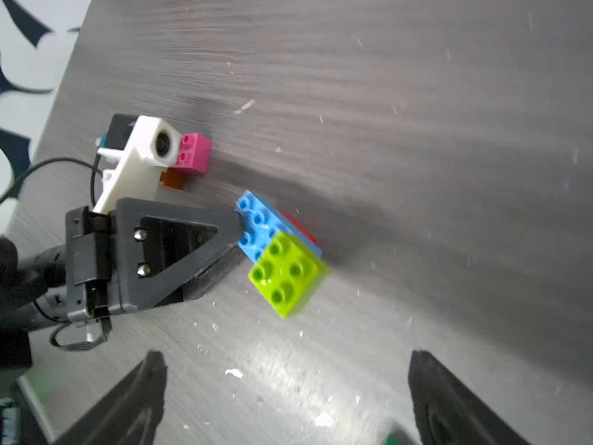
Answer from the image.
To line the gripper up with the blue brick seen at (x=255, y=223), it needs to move 2.9 cm left.
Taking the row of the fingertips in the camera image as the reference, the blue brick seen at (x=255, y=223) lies above it.
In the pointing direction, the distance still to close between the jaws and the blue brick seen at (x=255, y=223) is 9.3 cm.
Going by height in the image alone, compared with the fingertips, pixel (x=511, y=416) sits lower.
